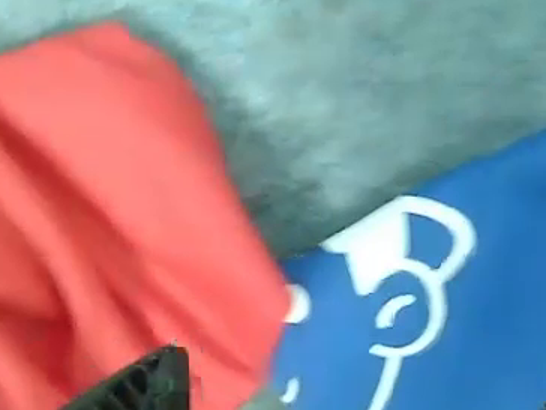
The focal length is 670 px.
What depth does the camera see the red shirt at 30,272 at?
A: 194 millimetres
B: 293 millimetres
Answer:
A
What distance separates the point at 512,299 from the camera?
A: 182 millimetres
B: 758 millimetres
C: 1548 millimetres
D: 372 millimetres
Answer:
A
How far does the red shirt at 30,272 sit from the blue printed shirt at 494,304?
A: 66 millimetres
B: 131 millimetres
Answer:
B
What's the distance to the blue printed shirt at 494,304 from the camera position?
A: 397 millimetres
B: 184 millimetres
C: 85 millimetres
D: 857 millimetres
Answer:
B
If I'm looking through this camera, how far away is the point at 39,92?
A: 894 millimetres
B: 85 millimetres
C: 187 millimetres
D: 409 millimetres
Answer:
C
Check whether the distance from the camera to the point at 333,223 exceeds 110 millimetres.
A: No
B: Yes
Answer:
B
